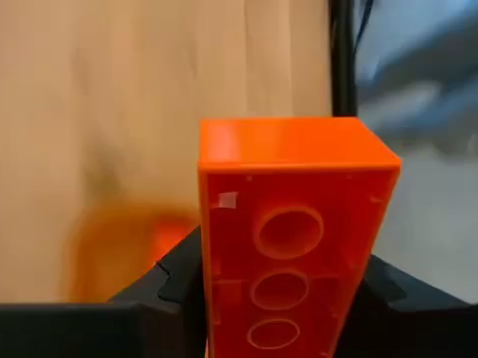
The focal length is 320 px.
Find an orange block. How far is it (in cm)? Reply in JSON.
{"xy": [299, 174], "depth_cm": 5.7}
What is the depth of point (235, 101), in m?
0.319
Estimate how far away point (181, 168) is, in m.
0.287
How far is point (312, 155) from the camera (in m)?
0.059
